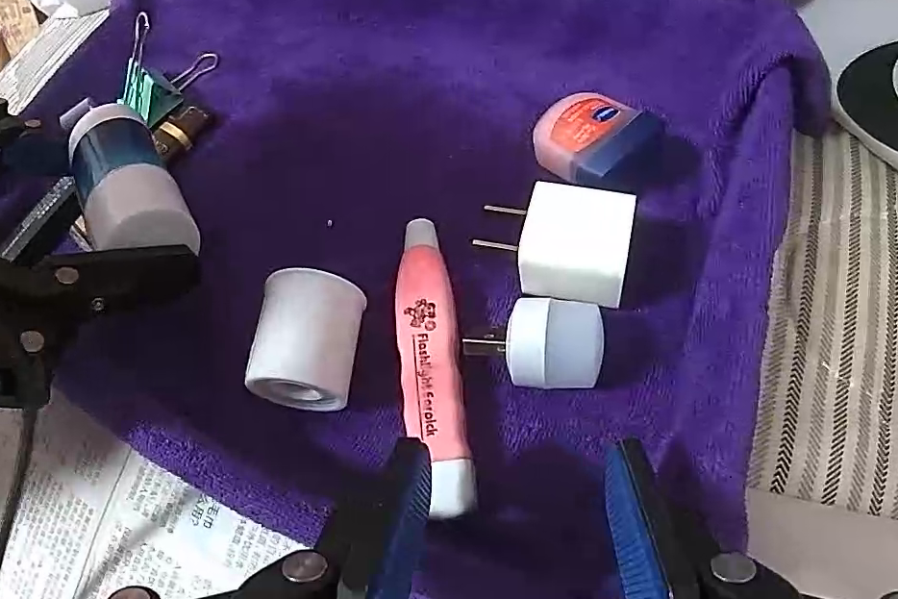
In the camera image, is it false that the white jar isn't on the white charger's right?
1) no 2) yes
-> 1
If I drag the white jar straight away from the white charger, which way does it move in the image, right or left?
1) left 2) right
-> 1
